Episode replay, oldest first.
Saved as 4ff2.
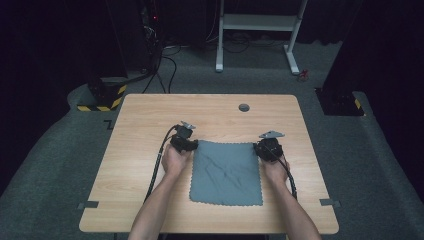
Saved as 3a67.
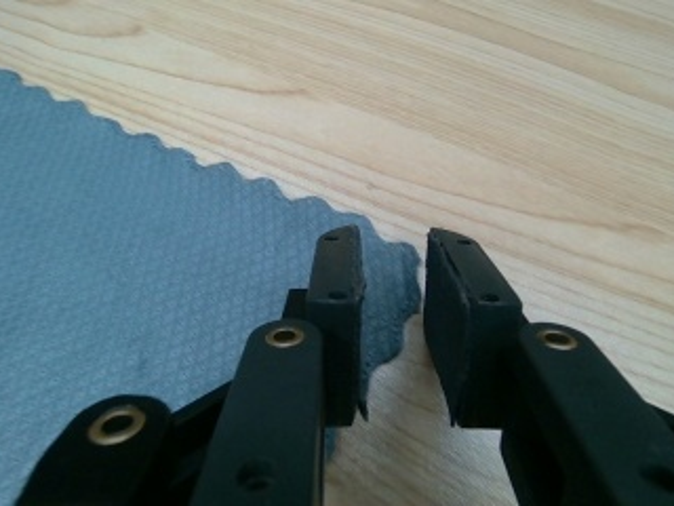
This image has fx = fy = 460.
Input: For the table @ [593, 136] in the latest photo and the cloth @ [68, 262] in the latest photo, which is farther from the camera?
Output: the table
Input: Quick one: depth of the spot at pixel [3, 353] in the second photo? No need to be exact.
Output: ~11 cm
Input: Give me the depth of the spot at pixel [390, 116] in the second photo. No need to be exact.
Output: ~15 cm
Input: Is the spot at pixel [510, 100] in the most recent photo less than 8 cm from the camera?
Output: no
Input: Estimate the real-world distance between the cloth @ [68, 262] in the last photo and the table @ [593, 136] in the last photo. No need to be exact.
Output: ~16 cm
